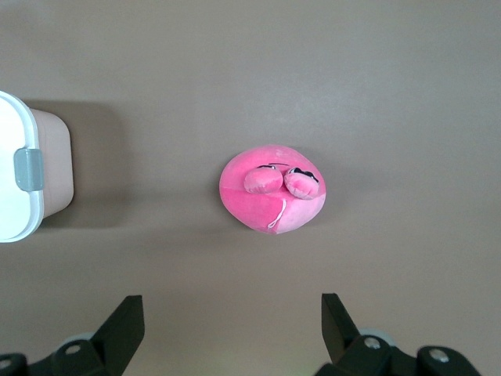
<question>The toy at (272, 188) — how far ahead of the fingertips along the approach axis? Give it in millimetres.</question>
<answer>The forward offset of the toy at (272, 188) from the gripper's fingertips along the gripper's axis is 266 mm.</answer>
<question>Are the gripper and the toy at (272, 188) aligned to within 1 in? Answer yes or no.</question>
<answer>No.</answer>
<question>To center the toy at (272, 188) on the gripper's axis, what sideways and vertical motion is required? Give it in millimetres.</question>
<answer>The in-plane displacement from the gripper axis to the toy at (272, 188) amounts to 41 mm to the right and 30 mm up.</answer>
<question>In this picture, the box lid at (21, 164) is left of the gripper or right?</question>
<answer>For alignment with the box lid at (21, 164), the direction of travel is left.</answer>
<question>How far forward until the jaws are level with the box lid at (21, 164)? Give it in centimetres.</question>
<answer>Only counting the approach direction, the box lid at (21, 164) is forward of the fingertip plane by 29.5 cm.</answer>
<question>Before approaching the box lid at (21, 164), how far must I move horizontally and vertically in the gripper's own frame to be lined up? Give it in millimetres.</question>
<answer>The in-plane displacement from the gripper axis to the box lid at (21, 164) amounts to 330 mm to the left and 64 mm up.</answer>
